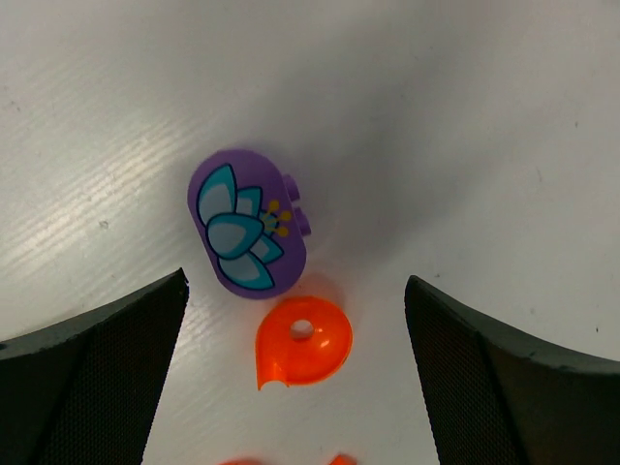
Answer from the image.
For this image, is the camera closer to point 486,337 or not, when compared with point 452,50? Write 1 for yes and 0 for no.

1

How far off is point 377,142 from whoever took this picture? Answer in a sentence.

The camera is separated from point 377,142 by 18.2 centimeters.

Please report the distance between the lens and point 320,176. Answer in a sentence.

Seen from the camera, point 320,176 lies at a depth of 18.2 centimeters.

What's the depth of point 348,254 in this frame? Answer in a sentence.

The camera is separated from point 348,254 by 19.4 centimeters.

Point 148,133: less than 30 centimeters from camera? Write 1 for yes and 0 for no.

1

